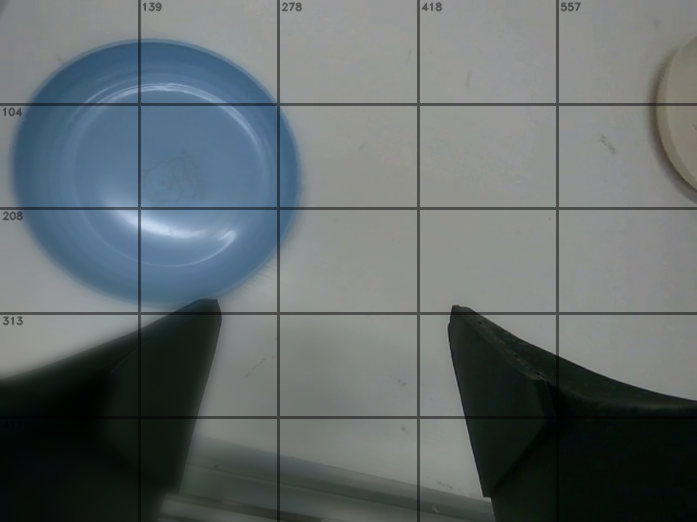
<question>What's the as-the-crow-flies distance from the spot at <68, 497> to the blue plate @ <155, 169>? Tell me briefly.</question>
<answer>Close to 29.5 centimeters.</answer>
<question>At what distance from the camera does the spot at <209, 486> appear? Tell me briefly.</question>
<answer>It's 33.5 centimeters away.</answer>
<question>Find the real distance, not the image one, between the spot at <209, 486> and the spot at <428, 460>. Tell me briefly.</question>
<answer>The distance is about 18.6 centimeters.</answer>
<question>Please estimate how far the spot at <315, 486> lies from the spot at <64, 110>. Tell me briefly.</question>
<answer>That's roughly 34.8 centimeters.</answer>
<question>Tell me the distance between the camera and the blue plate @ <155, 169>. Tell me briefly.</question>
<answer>Roughly 32.7 centimeters from the viewpoint.</answer>
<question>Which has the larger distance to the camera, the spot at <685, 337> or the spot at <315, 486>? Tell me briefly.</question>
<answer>I think the spot at <685, 337>.</answer>
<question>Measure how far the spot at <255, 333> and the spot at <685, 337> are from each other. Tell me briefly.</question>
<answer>46.2 centimeters</answer>
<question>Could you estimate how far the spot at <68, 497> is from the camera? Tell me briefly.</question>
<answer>Estimated at 7.4 centimeters.</answer>
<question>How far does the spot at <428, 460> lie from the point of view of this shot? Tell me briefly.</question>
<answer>Close to 37.9 centimeters.</answer>
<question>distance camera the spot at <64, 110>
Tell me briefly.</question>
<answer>Looks like 30.4 centimeters.</answer>
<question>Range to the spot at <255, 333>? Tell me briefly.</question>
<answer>Looks like 34.5 centimeters.</answer>
